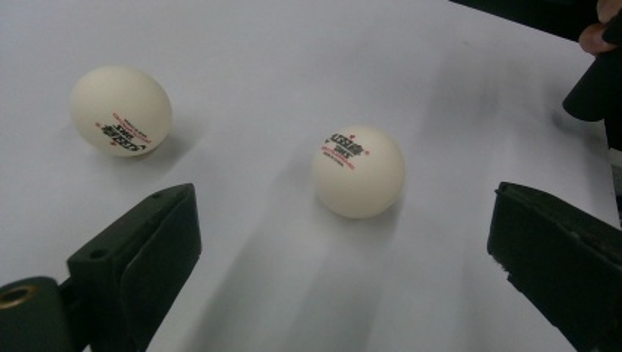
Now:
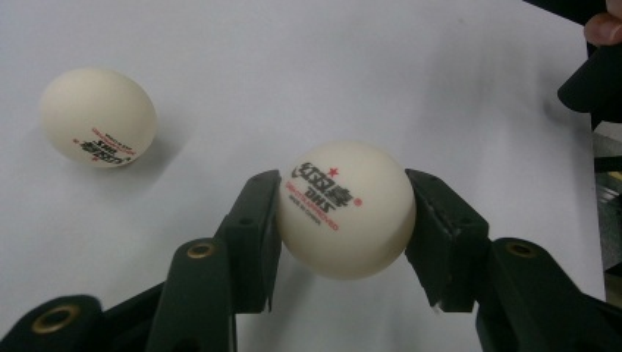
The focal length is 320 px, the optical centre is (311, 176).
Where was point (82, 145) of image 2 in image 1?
[103, 129]
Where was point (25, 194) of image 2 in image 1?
[50, 178]
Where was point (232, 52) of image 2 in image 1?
[247, 67]
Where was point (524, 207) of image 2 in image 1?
hidden
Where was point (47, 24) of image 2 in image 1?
[87, 44]
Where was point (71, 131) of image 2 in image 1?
[95, 116]
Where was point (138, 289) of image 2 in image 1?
hidden
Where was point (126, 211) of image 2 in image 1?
[139, 197]
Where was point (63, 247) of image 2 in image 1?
[78, 225]
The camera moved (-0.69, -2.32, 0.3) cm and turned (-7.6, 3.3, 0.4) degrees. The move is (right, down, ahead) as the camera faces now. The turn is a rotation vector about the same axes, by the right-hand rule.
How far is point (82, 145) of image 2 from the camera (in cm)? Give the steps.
Match in image 1: (103, 129)
Lens distortion: small
With the camera's turn undone = (103, 129) rotated by (7.6, -3.3, -0.4) degrees = (68, 83)
Disparity in y = 83 - 145 = -62 px
Pixels from centre = 83 - 176 = -93 px
Depth = (focal length · move down - pixels from centre · move ahead) / disparity = (320 · (-2.32) - (-93) · 0.3) / (-62) = (-742.4 - (-27.9)) / (-62) = -714.5 / (-62) = 11.5 cm
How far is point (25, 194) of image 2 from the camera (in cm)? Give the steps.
Match in image 1: (50, 178)
Lens distortion: small
With the camera's turn undone = (50, 178) rotated by (7.6, -3.3, -0.4) degrees = (15, 136)
Disparity in y = 136 - 194 = -58 px
Pixels from centre = 136 - 176 = -40 px
Depth = (focal length · move down - pixels from centre · move ahead) / disparity = (320 · (-2.32) - (-40) · 0.3) / (-58) = (-742.4 - (-12)) / (-58) = -730.4 / (-58) = 12.6 cm
